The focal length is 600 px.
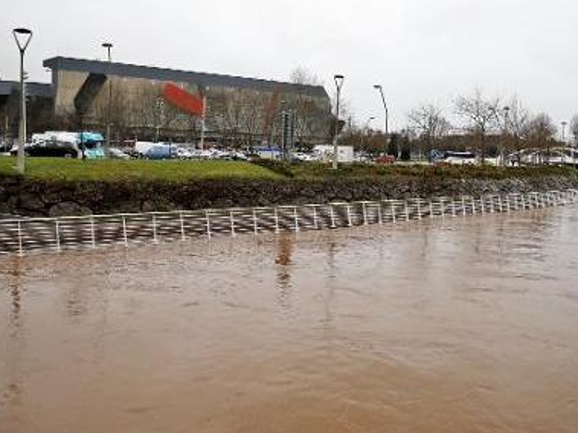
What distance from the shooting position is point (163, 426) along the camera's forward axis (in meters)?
7.95

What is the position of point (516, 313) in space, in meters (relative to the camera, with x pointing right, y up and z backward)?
(5.07, -2.16, -13.21)

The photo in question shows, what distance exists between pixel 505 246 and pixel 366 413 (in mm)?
15597

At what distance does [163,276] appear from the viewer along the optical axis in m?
16.1

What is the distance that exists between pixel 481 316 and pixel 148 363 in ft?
23.2

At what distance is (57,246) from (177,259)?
3.66 meters

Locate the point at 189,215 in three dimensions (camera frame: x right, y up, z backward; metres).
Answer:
(-3.80, 0.04, -23.70)

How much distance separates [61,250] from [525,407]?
14.4 m

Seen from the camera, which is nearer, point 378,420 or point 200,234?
point 378,420

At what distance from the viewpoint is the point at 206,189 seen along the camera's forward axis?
28259mm

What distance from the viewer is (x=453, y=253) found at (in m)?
20.3

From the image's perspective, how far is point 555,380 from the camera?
9403 millimetres

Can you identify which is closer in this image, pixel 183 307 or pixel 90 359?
pixel 90 359

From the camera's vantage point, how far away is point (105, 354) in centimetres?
1048

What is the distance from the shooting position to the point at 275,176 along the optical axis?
106 feet

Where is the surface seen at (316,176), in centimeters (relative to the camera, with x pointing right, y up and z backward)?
(155, 226, -3354)

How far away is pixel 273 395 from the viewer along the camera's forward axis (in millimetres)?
8892

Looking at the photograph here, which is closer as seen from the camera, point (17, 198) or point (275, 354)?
point (275, 354)

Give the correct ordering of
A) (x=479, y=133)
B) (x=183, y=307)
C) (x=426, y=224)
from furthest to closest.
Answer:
(x=479, y=133) > (x=426, y=224) > (x=183, y=307)

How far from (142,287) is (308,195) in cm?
1761

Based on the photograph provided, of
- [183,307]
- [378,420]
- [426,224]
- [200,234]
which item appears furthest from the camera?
[426,224]

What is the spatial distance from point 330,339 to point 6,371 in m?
5.33

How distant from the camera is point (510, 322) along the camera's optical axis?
41.0 ft
